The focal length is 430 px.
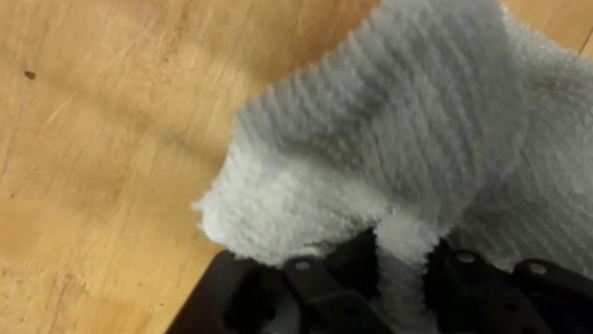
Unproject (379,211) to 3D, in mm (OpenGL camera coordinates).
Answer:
(30, -16, -151)

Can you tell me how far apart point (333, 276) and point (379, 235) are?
3.1 centimetres

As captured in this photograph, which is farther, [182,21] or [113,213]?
[113,213]

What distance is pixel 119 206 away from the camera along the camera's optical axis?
28.3cm

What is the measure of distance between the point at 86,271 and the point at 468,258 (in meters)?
0.259

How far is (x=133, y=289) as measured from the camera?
0.295 m

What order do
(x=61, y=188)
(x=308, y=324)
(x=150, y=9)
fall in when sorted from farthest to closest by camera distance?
1. (x=61, y=188)
2. (x=150, y=9)
3. (x=308, y=324)

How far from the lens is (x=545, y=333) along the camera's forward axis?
8.4 centimetres

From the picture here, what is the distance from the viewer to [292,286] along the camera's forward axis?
4.35 inches

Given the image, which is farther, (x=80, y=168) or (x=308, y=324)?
(x=80, y=168)

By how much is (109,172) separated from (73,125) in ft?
0.116

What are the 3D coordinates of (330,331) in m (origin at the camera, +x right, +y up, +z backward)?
(0.007, -0.036, -0.091)

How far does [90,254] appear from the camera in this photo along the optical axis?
11.41 inches

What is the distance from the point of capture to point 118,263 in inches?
11.46

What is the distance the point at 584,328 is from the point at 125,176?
10.08 inches

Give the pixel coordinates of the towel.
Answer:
(444, 127)

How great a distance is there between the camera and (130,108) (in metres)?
0.271

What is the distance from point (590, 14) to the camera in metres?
0.259
